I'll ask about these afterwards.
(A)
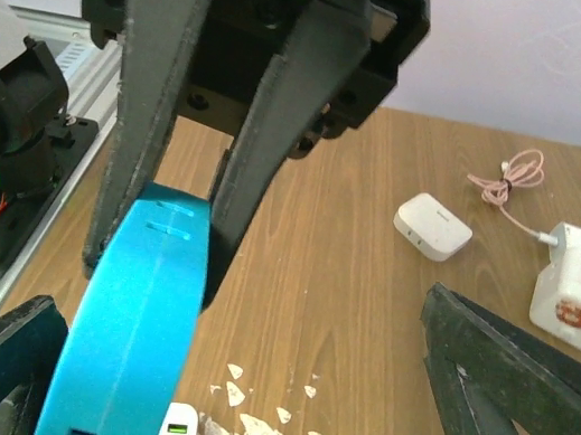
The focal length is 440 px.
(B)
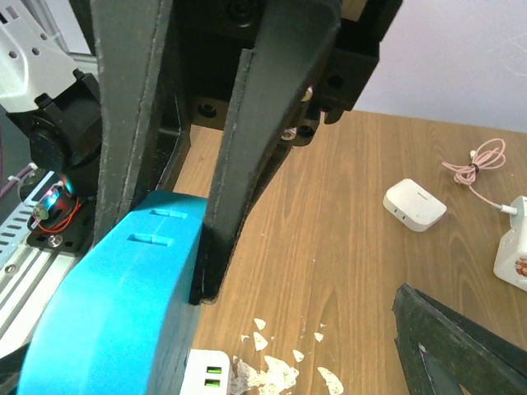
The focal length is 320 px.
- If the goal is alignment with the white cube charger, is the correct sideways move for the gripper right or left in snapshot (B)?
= right
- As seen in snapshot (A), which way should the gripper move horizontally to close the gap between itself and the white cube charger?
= right
